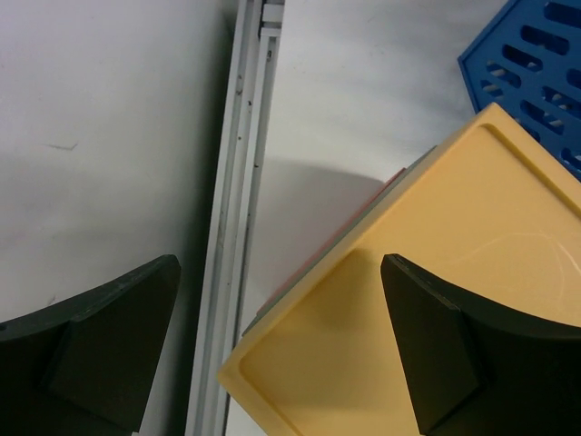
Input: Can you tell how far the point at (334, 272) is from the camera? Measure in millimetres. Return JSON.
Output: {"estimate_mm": 164}
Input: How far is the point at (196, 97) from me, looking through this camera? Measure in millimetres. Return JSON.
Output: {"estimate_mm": 457}
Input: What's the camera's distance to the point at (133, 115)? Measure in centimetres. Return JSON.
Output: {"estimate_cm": 32.4}
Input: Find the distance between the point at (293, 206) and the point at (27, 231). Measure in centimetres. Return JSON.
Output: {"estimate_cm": 23.8}
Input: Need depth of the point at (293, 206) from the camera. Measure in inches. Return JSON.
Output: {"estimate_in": 15.3}
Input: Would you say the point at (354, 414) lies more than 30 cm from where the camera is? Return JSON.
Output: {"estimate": false}
